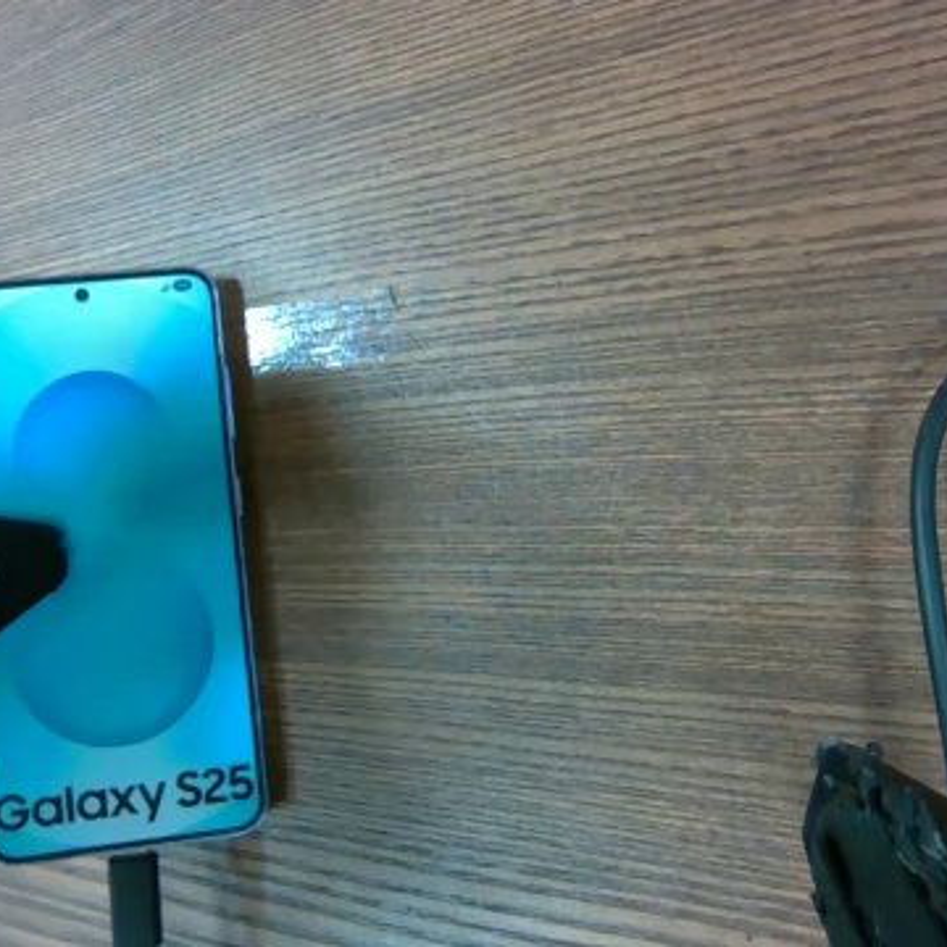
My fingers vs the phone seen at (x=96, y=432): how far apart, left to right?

Something like 7.5 cm to the left.

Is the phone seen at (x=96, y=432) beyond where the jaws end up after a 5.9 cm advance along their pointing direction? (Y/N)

Y

